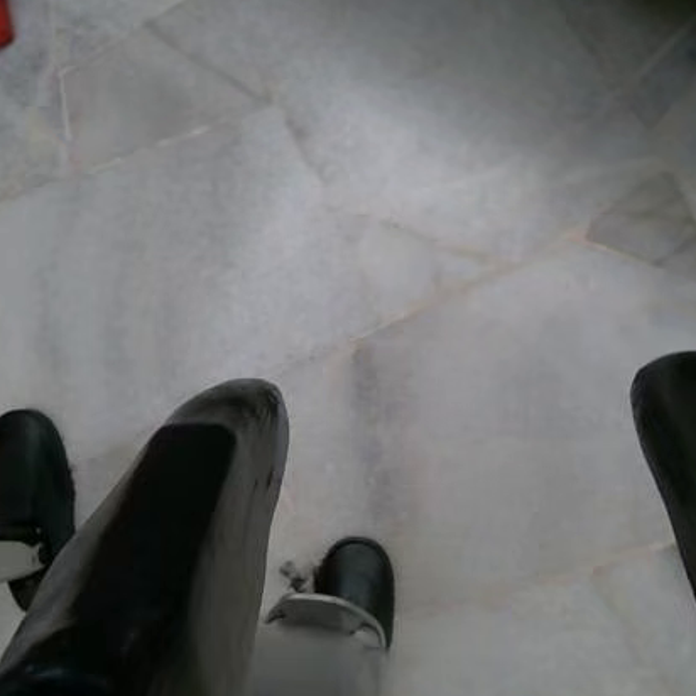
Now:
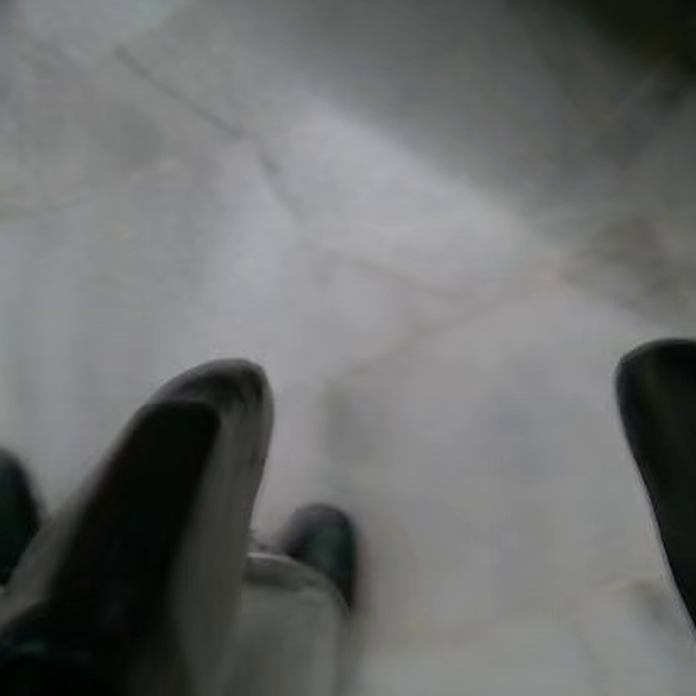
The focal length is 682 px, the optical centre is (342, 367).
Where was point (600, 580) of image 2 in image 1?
[633, 541]
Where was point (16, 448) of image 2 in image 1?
[45, 411]
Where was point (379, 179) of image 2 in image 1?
[404, 142]
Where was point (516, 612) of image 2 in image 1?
[547, 574]
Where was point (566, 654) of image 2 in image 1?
[599, 618]
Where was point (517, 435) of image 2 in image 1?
[546, 394]
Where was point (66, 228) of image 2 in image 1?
[98, 196]
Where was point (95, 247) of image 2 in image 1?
[125, 214]
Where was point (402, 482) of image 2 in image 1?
[430, 442]
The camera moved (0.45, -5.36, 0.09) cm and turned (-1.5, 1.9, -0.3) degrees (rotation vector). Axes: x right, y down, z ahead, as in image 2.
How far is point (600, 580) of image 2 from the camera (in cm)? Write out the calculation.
Same point in image 1: (633, 541)
Lens distortion: small
Corrected for the turn = (633, 541) rotated by (1.5, -1.9, 0.3) degrees = (604, 521)
Shift in y = 521 - 580 = -59 px
Pixels from centre = 521 - 367 = 154 px
Depth = (focal length × move down - pixels from centre × move ahead) / shift = (682 × (-5.36) - 154 × 0.09) / (-59) = (-3655.52 - 13.86) / (-59) = -3669.38 / (-59) = 62.2 cm
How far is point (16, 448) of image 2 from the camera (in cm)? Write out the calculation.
Same point in image 1: (45, 411)
Lens distortion: small
Corrected for the turn = (45, 411) rotated by (1.5, -1.9, 0.3) degrees = (18, 392)
Shift in y = 392 - 448 = -56 px
Pixels from centre = 392 - 367 = 25 px
Depth = (focal length × move down - pixels from centre × move ahead) / shift = (682 × (-5.36) - 25 × 0.09) / (-56) = (-3655.52 - 2.25) / (-56) = -3657.77 / (-56) = 65.3 cm
